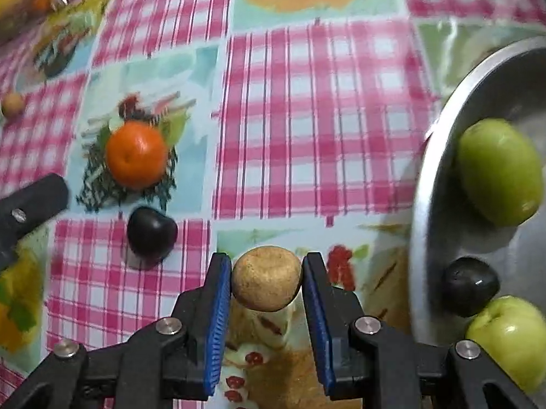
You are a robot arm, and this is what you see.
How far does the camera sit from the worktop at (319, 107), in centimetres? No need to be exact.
18 cm

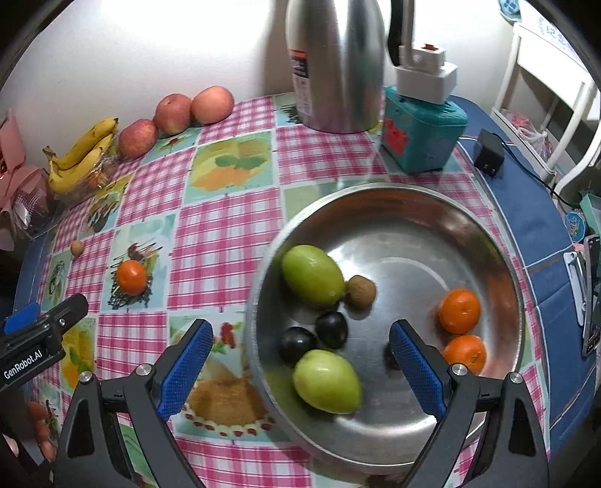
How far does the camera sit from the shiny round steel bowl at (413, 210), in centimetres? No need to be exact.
19 cm

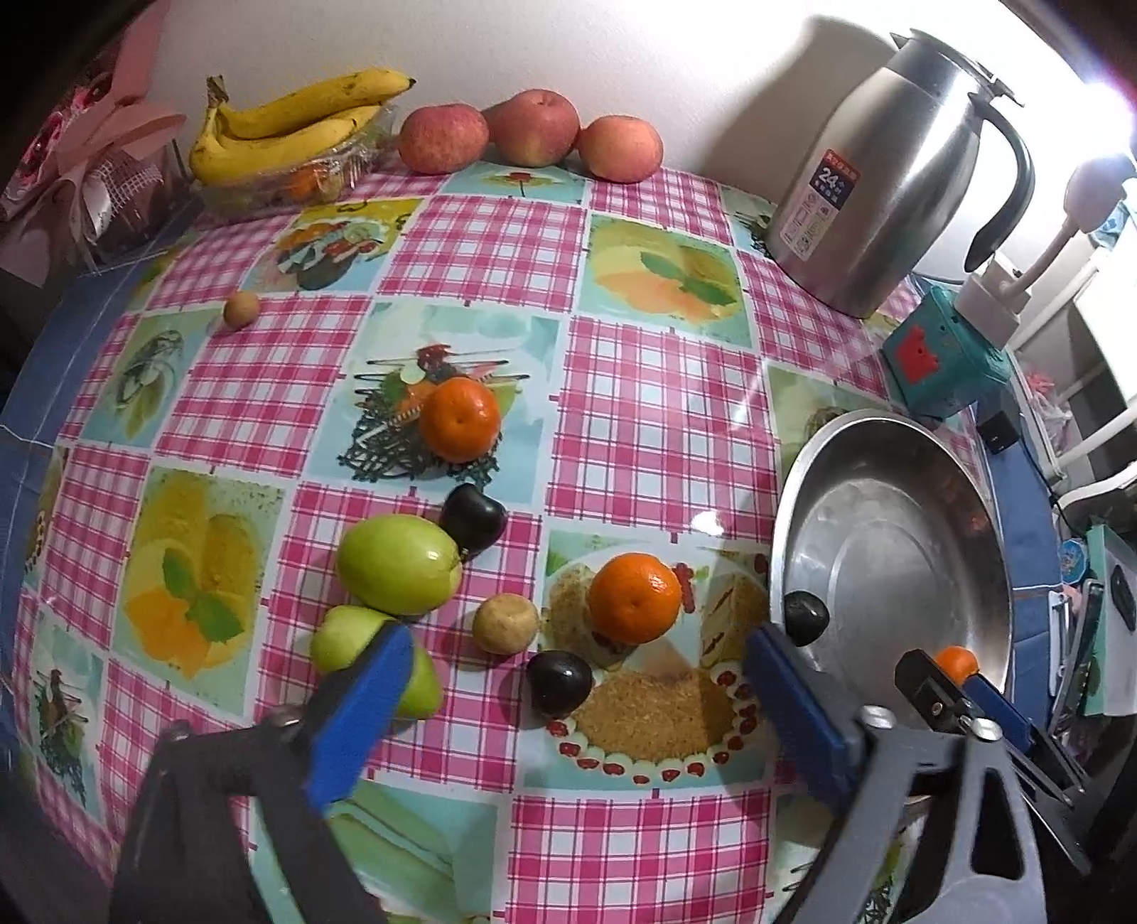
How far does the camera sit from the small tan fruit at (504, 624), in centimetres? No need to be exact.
16 cm

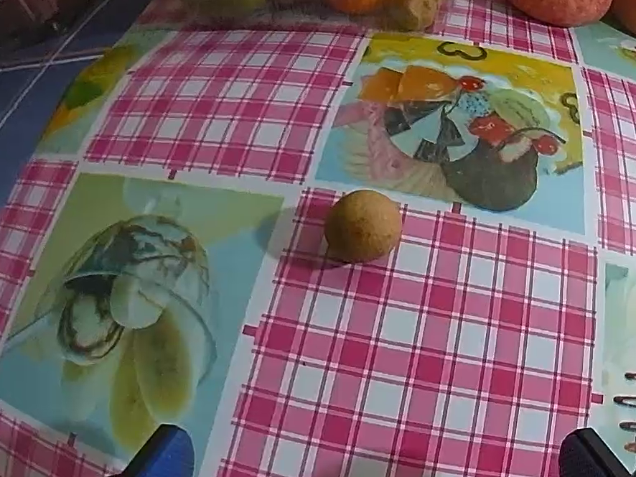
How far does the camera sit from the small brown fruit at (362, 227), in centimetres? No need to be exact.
14 cm

